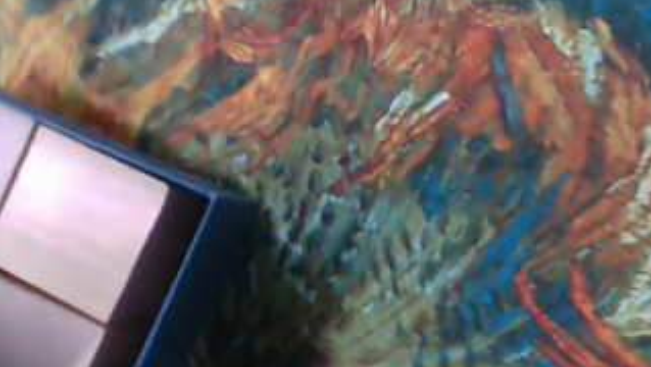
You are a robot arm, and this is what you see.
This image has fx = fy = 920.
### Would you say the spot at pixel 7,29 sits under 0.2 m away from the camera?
Nope

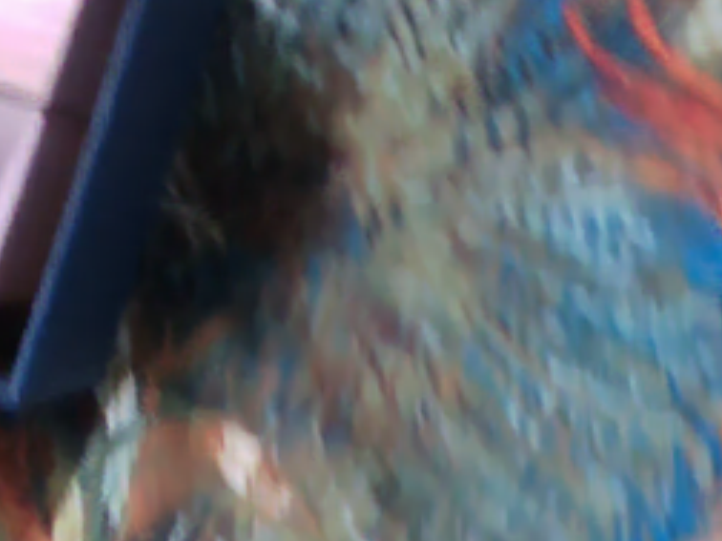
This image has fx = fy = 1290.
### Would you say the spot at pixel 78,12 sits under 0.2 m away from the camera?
Nope

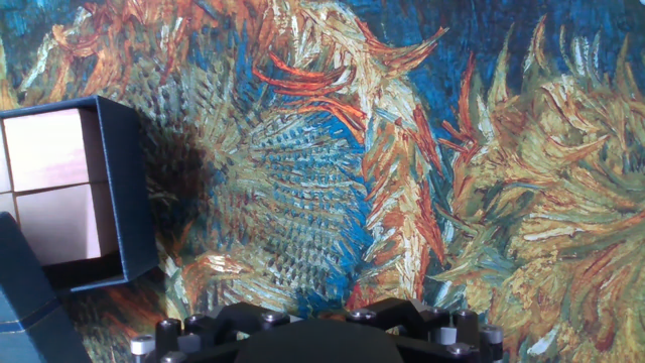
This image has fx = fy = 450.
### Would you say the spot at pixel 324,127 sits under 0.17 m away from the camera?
Nope

